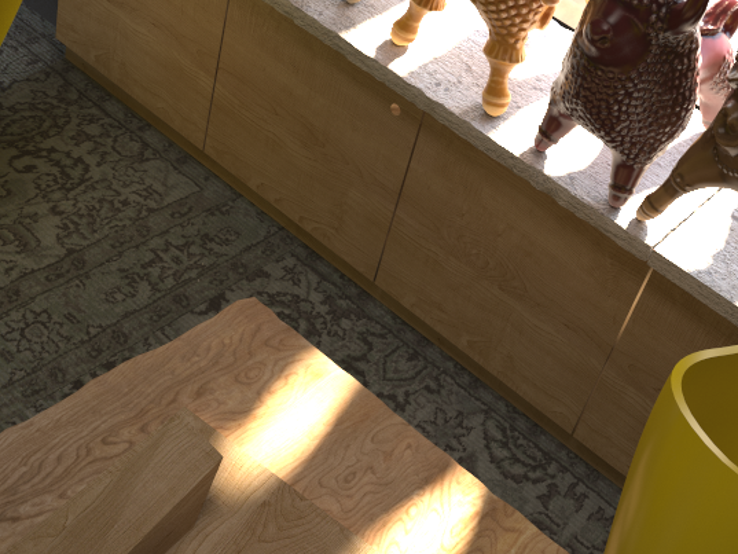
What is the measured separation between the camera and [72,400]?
164 centimetres

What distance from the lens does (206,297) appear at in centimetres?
223

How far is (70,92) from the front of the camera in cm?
257

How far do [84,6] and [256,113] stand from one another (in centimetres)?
49

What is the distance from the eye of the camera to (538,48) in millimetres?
2087

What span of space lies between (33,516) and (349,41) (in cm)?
88

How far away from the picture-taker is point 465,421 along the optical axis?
7.04ft

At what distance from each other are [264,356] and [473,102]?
1.72 ft

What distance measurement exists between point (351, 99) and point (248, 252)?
410mm

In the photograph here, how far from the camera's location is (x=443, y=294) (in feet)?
7.04

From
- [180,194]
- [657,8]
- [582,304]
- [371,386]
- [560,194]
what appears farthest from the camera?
[180,194]

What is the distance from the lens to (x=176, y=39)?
2.32 meters

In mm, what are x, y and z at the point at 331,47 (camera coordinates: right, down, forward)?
(-64, -391, 2060)

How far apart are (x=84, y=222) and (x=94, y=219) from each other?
0.7 inches

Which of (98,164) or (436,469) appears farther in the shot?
(98,164)

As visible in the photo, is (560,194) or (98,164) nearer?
(560,194)

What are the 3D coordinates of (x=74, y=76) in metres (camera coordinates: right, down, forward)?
(-0.62, -0.43, 2.61)

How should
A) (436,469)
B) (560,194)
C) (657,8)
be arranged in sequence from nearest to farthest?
(657,8)
(436,469)
(560,194)

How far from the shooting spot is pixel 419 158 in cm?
204

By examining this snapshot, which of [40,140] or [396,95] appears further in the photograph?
[40,140]

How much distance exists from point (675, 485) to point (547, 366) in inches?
40.4

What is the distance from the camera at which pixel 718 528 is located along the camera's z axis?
996mm

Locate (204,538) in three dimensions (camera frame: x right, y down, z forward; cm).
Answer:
(-19, 31, 152)
